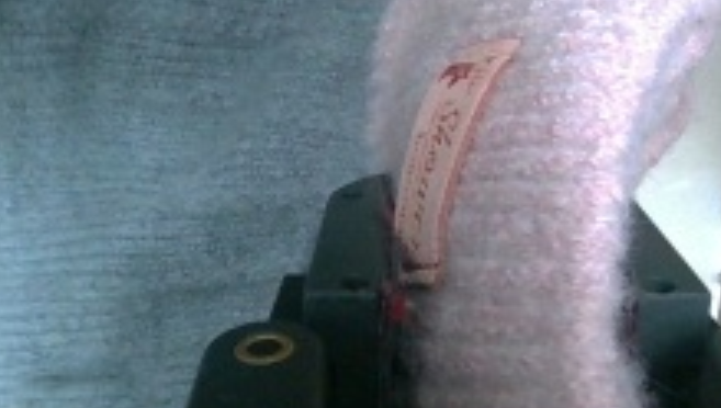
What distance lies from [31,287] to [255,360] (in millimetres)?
79

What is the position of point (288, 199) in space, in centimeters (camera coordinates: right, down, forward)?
(-1.2, -0.1, 12.7)

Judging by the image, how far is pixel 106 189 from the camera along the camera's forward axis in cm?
13.2

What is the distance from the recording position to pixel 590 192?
7.9 centimetres

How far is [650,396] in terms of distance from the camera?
0.074m

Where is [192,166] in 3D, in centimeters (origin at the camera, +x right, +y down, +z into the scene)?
(-3.0, -0.7, 13.0)

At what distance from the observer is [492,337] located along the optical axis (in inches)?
3.10

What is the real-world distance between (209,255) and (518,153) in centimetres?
6.7

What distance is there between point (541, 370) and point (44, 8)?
0.336ft

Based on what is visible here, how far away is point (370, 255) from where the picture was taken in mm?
83

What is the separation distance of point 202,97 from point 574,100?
73mm

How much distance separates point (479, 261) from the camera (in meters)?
0.082

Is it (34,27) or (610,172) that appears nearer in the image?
(610,172)

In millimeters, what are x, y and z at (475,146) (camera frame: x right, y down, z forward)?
(14, -7, 86)

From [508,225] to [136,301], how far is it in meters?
0.077

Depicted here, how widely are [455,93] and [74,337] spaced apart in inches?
3.27

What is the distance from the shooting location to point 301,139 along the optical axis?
0.127 meters

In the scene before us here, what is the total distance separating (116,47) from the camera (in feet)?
0.429

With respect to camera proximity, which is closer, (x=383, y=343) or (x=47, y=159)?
(x=383, y=343)

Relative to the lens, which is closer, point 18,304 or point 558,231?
point 558,231

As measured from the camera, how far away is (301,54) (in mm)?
133
